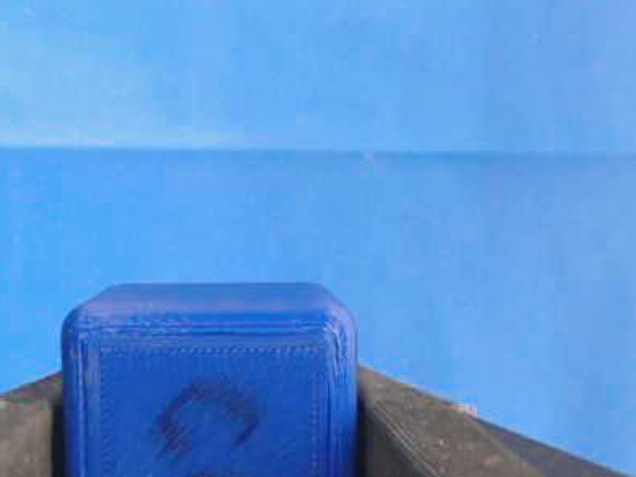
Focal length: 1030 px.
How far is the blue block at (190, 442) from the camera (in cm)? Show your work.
Real size: about 3.7 cm
Endpoints: (65, 442), (354, 442)
Apparent size = 354 - 65 = 289 px
Distance = focal length * real size / apparent size = 1030 * 3.7 / 289 = 13.2 cm
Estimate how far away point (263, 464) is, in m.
0.131
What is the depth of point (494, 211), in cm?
30.7
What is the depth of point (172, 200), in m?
0.307
